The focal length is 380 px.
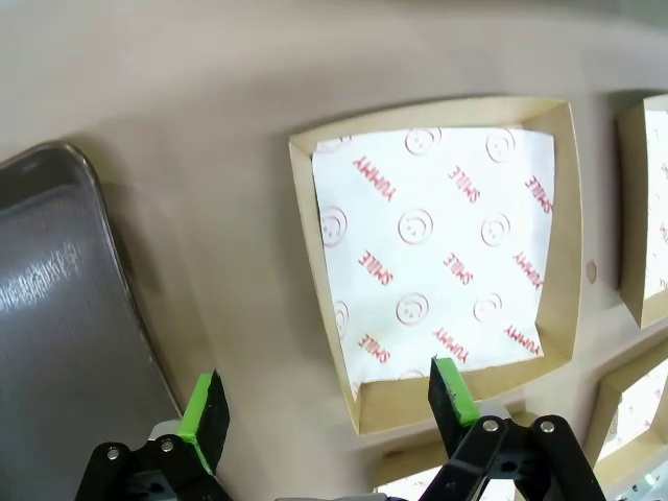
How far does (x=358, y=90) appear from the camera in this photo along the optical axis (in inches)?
6.36

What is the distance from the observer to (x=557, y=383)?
22.3 centimetres

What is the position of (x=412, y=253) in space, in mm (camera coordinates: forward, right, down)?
(185, 39, -1)

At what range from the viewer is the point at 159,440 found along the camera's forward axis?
0.087 meters

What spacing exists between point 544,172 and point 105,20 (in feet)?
0.782

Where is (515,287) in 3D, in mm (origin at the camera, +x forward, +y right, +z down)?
(197, 103, 18)

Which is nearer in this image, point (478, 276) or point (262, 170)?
point (262, 170)

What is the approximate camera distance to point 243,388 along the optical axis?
0.642 ft

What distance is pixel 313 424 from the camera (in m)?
0.207

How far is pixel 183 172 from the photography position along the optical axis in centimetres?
16.3

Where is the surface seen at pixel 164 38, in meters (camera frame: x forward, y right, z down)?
(0.145, -0.080, -0.102)

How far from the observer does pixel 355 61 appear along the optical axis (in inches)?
6.21

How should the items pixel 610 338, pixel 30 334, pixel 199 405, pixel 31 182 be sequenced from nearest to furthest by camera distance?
pixel 199 405 → pixel 31 182 → pixel 30 334 → pixel 610 338

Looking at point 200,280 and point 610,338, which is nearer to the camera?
point 200,280

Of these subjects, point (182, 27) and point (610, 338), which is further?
point (610, 338)

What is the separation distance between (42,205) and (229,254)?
0.355 ft

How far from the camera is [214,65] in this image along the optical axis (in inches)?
5.97

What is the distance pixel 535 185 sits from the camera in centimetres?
17.9

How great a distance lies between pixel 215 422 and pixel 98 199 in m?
0.100

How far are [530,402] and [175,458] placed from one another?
0.233 metres

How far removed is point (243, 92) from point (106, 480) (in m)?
0.157

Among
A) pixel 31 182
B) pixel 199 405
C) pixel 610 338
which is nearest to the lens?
pixel 199 405

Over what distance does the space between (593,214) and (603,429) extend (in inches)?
6.77
